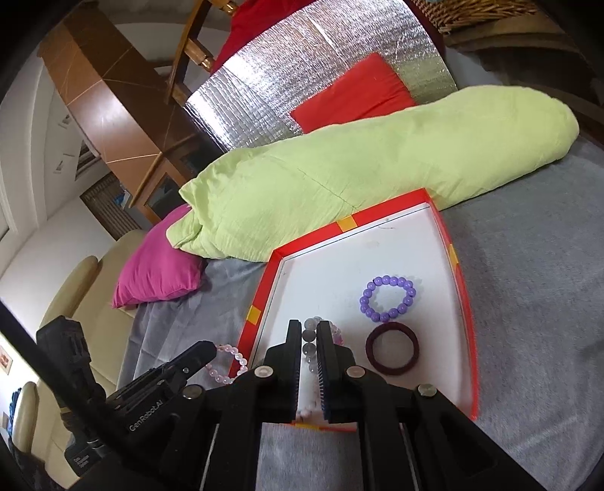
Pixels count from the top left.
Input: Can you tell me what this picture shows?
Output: A black robot gripper reaches toward beaded bracelets and a dark bangle in and around a shallow red-edged white tray, with colourful cushions and furniture behind.
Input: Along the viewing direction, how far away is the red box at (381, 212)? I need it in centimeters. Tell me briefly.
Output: The depth is 29.7 cm.
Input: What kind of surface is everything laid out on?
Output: A grey fabric surface
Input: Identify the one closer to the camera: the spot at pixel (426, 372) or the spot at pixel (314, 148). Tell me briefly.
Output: Closer: the spot at pixel (426, 372)
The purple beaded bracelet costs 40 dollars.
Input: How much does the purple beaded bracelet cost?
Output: 40 dollars
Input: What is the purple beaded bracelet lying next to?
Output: A dark red bangle
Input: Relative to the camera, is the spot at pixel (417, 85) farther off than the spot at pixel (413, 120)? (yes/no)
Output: yes
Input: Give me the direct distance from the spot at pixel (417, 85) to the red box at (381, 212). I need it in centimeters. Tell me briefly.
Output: I'd say 64.4 cm.
